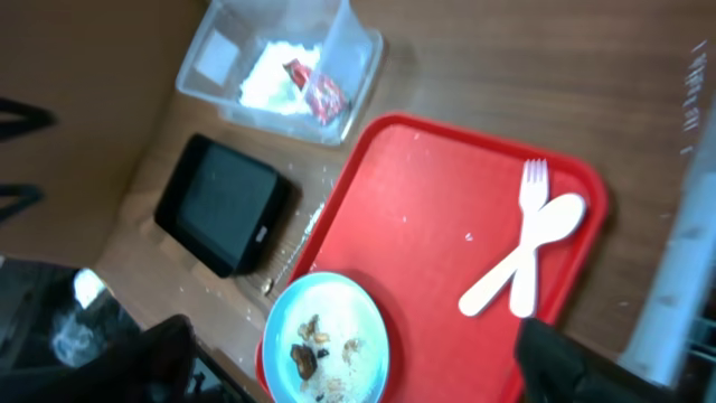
### Is the red tray at pixel (x=416, y=230) on the left or right of the gripper as seen in the photo? Reply in plain English.
To grasp the red tray at pixel (x=416, y=230), the jaws have to slide right.

### Camera-to-red tray at pixel (x=416, y=230) range? (in cm) Reply in plain English.
In this image, the depth of the red tray at pixel (x=416, y=230) is roughly 43.8 centimeters.

